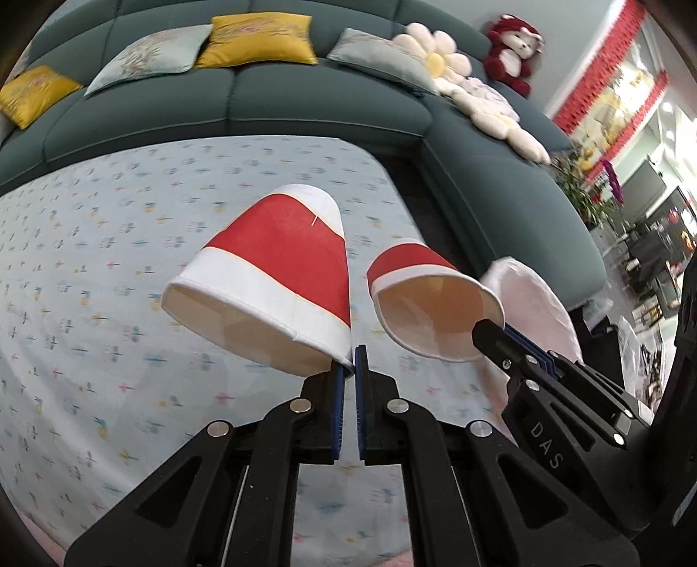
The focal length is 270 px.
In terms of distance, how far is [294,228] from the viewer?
11.2 centimetres

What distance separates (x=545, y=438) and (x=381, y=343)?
7.88 inches

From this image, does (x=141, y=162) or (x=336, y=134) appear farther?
(x=336, y=134)

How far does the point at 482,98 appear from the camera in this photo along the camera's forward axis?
1.031m

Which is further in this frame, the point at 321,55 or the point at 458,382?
the point at 321,55

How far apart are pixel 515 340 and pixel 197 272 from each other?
15.1 cm

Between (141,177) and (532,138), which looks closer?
(141,177)

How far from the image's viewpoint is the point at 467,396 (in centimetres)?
25.0

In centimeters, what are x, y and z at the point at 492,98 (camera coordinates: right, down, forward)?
(78.5, -102.2, 106.2)

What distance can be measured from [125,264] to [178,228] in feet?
0.247

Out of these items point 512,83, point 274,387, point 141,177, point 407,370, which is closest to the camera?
point 274,387

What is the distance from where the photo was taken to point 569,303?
58.7cm

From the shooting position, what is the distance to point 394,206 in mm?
369

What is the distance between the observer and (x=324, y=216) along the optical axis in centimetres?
13.1

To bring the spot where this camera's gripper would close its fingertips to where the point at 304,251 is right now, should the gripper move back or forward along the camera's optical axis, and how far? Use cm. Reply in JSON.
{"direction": "back", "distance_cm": 2.0}

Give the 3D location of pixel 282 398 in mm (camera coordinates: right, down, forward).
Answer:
(-56, 95, 204)

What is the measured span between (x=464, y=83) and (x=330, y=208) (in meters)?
1.538

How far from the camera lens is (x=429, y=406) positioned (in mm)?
235

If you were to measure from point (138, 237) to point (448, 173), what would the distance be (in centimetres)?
82.5

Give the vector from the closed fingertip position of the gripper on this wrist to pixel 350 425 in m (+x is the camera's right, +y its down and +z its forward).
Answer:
(0.001, 0.086, 0.077)

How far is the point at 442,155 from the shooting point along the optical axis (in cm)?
78.3

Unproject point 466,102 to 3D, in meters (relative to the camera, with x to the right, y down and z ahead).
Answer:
(0.469, -0.728, 0.824)

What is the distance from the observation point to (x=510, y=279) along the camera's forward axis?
36.4 cm

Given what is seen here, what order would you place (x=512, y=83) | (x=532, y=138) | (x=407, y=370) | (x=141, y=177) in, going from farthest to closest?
1. (x=512, y=83)
2. (x=532, y=138)
3. (x=141, y=177)
4. (x=407, y=370)

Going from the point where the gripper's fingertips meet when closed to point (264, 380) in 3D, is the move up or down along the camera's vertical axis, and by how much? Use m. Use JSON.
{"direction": "down", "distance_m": 0.046}

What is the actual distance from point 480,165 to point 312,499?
2.857 feet

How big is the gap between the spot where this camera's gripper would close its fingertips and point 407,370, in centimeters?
14.1
